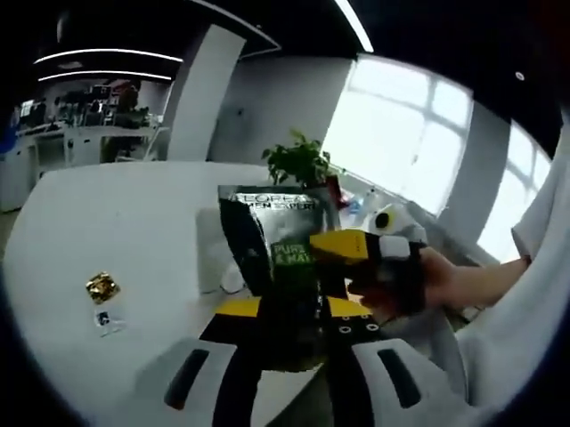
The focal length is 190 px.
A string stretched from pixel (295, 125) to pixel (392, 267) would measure 2.8 m.
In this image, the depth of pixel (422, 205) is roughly 1.9 m.
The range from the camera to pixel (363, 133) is 2.2 m.
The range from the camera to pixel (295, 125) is 2.6 m.
